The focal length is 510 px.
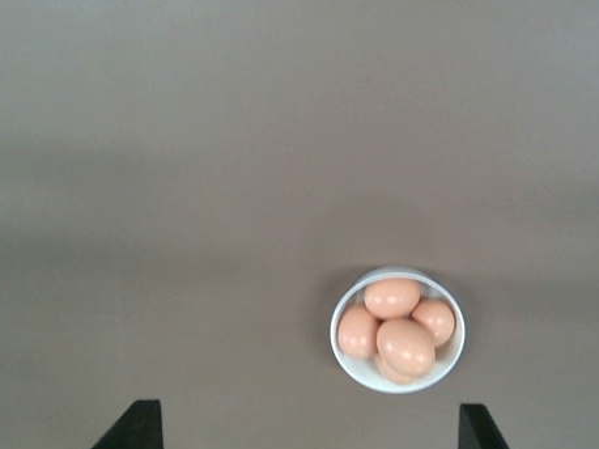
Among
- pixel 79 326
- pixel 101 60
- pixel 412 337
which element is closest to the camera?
pixel 412 337

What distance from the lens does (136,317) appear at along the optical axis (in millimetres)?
521

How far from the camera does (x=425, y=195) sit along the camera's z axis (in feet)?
1.452

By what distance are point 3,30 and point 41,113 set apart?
0.072 metres

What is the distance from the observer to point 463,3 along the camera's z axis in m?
0.394

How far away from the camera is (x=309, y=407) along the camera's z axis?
1.726ft

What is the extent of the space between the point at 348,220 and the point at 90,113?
0.811ft

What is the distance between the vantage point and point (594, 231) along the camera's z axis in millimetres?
430

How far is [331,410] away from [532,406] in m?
0.206

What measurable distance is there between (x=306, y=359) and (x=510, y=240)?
0.755ft

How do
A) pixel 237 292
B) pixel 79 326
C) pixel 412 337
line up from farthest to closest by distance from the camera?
pixel 79 326, pixel 237 292, pixel 412 337

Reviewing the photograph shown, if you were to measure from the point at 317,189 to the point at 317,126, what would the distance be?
5.6 cm

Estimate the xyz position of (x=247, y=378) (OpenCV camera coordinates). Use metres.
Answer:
(-0.052, 0.159, 0.525)

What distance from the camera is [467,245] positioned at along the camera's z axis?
450 millimetres

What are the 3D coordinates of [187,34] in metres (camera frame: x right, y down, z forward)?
(-0.092, -0.158, 0.433)

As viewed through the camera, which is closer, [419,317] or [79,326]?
[419,317]

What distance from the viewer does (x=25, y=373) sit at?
56.1cm

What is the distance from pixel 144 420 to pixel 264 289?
1.157 ft

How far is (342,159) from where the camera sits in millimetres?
444

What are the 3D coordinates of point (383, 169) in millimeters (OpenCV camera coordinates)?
(75, -48, 441)

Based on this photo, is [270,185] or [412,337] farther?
[270,185]

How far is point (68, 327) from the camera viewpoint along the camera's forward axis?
1.761ft

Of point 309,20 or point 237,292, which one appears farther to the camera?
point 237,292
